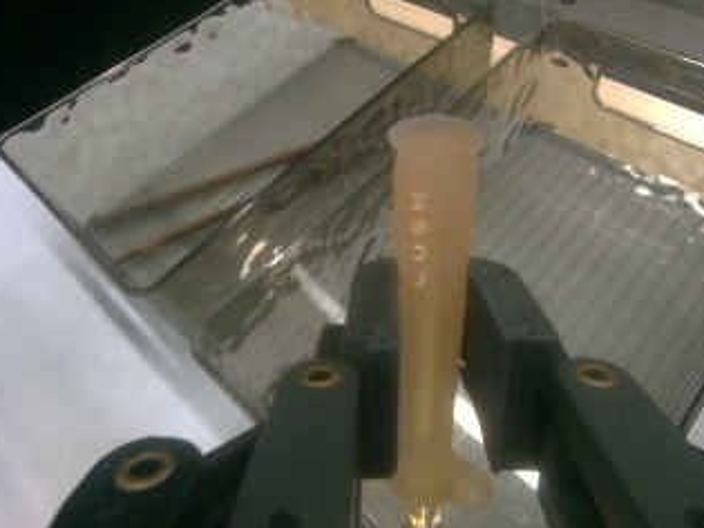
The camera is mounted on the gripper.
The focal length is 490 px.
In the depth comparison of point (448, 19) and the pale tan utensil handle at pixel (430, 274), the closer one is the pale tan utensil handle at pixel (430, 274).
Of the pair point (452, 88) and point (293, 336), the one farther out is point (452, 88).
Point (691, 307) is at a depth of 23.7 cm.
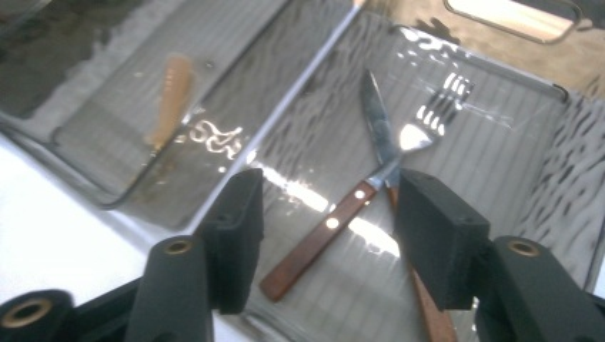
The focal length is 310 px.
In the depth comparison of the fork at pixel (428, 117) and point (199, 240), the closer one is point (199, 240).
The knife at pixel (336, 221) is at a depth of 21.2 cm.
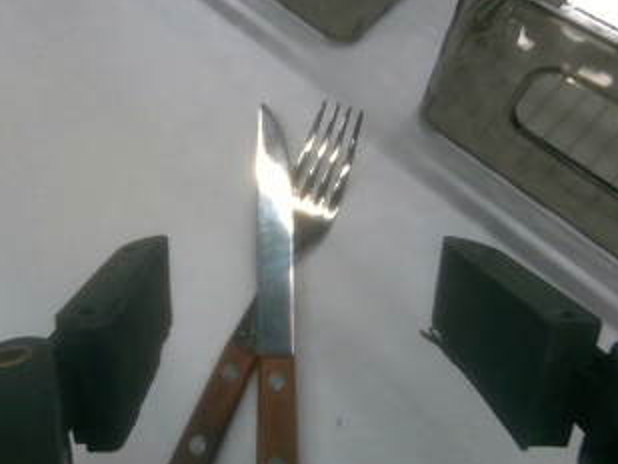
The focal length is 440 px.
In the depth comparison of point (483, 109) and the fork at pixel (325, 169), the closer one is point (483, 109).
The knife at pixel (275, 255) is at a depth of 17.4 cm.
